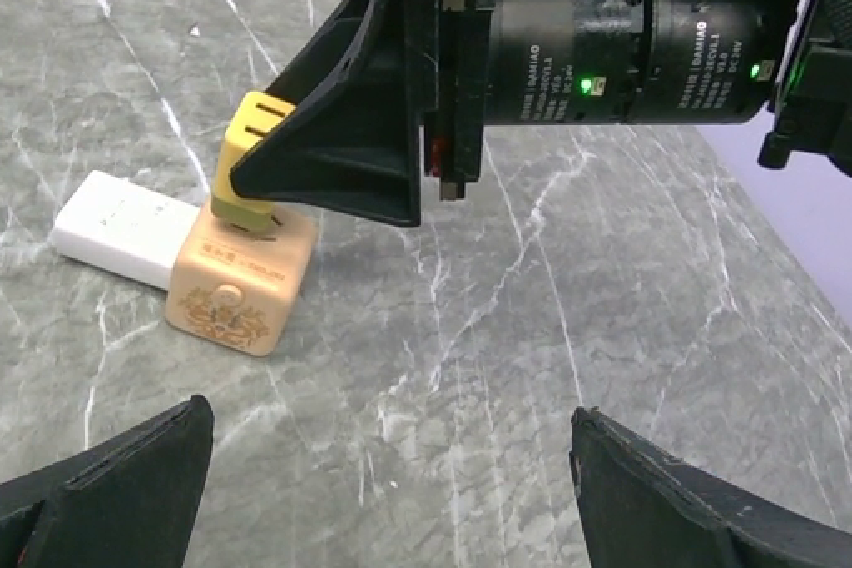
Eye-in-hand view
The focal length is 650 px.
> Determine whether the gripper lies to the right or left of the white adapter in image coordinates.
right
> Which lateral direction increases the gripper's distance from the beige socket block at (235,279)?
right
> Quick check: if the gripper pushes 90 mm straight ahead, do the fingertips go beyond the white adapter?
No.
